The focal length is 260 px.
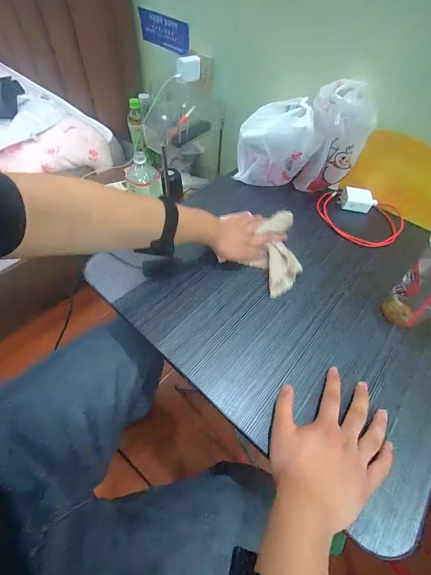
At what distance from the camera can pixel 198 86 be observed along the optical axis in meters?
0.732

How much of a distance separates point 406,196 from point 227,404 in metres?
0.662

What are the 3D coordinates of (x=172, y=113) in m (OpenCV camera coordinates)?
(-0.139, -0.558, 0.836)

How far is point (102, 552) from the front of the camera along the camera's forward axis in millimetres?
324

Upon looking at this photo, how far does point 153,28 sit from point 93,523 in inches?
44.35

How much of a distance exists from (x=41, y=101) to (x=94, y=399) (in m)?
1.264

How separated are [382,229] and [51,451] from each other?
2.491 ft

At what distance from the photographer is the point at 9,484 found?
12.62 inches

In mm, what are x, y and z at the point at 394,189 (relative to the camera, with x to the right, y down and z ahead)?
(441, -242, 641)

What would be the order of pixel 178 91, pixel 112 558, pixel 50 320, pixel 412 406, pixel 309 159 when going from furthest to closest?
pixel 50 320, pixel 178 91, pixel 309 159, pixel 412 406, pixel 112 558

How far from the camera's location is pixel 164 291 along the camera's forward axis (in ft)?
1.462

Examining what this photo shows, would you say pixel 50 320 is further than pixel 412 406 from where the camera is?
Yes

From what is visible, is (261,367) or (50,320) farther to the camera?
(50,320)

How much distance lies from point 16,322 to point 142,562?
0.883m

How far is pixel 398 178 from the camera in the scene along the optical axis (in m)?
0.617

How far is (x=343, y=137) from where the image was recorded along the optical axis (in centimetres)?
51.0

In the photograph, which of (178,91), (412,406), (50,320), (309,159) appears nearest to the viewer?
(412,406)

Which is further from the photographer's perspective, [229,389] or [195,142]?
[195,142]

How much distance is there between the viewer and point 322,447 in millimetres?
298

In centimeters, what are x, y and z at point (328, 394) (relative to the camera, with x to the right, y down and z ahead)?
(15.5, 14.6, 35.5)

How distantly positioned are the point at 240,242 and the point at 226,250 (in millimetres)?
32

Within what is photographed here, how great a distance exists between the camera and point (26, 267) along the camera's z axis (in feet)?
2.915

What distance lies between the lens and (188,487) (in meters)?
0.429
